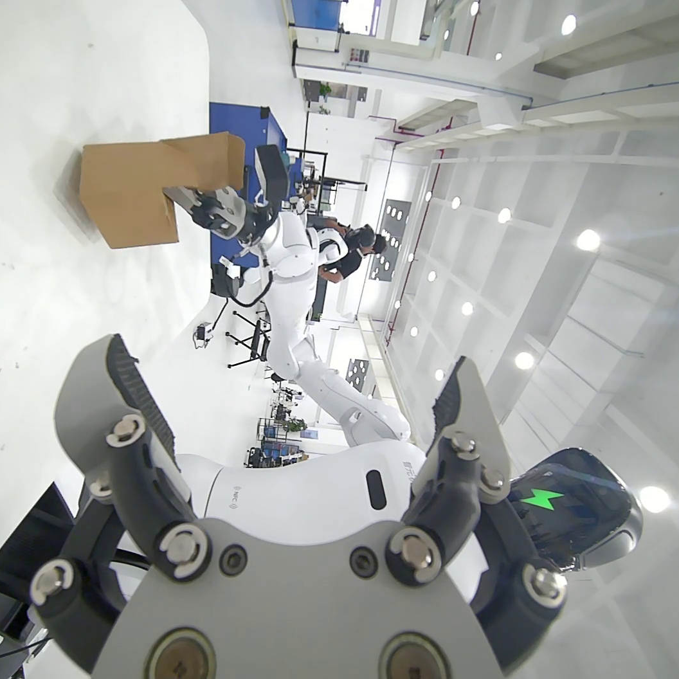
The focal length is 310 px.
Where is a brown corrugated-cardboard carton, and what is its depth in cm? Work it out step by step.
Pixel: (125, 180)
Edges: (159, 141), (168, 242)
Size in pixels = √((168 − 159)² + (242 − 141)²) = 101 px
Physical size ≈ 11.3 cm
Depth = focal length × physical size ÷ size in pixels = 310 × 11.3 ÷ 101 = 34.7 cm
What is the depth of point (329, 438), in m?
6.859
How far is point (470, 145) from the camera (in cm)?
579.8
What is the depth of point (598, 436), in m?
3.669
